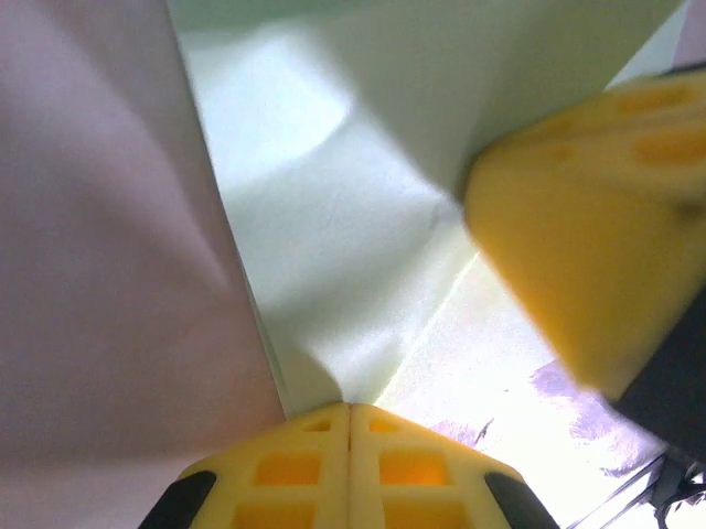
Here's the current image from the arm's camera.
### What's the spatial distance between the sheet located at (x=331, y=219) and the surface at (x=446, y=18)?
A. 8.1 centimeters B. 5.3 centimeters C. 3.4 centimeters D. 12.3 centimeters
C

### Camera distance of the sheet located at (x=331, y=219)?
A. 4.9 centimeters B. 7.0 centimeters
B

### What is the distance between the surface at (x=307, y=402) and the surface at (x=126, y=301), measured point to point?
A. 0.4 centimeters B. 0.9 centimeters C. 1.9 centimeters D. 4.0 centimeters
D

